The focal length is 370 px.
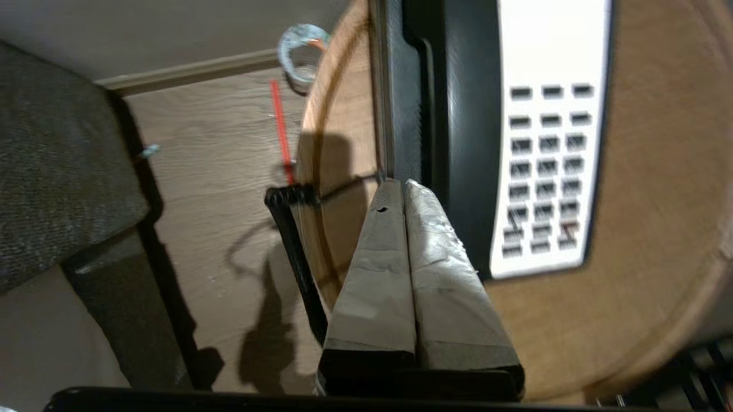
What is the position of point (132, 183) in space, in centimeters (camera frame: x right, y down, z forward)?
(-43.6, -5.3, 66.0)

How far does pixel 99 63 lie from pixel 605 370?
813mm

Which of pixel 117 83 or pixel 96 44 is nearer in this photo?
pixel 96 44

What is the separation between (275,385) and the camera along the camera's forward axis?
91.7cm

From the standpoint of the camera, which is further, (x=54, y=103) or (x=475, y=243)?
(x=54, y=103)

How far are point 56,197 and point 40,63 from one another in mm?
205

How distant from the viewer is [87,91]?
0.594 meters

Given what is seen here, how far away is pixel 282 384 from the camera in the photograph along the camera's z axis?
92.4 centimetres

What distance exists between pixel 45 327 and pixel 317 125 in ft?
1.338

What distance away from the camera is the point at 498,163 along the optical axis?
0.237 meters

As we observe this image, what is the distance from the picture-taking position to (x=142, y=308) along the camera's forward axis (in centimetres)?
64.1

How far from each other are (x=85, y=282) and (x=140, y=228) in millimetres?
332

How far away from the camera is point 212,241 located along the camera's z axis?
843 mm

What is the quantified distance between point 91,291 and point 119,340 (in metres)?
0.088

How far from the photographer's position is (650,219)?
0.334 meters

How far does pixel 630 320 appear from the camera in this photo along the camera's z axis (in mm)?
344

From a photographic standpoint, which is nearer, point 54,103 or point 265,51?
point 54,103

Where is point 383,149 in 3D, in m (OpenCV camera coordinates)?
(0.008, -0.041, 0.236)

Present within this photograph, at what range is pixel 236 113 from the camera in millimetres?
815

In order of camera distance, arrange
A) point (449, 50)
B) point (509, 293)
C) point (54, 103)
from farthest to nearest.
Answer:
point (54, 103)
point (509, 293)
point (449, 50)

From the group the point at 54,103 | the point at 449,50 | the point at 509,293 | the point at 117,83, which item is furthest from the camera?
the point at 117,83

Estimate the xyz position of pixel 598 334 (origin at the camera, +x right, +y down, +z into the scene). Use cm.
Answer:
(21.0, 11.3, 33.8)

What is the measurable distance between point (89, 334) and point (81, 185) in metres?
0.200
